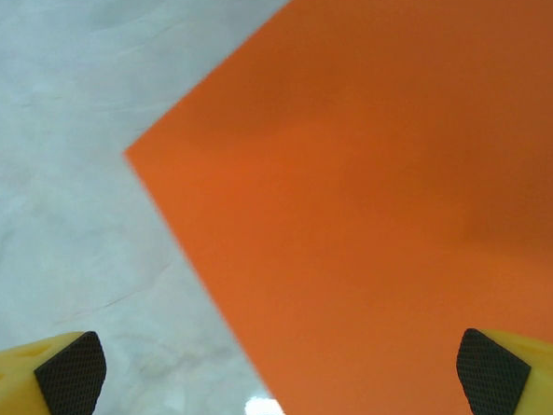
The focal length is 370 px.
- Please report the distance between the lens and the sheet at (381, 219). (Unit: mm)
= 128
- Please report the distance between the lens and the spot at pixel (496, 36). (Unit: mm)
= 107
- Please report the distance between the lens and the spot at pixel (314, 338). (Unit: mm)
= 144
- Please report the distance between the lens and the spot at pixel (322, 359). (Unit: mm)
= 144
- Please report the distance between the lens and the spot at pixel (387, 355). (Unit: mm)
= 135
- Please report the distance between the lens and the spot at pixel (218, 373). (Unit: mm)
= 163
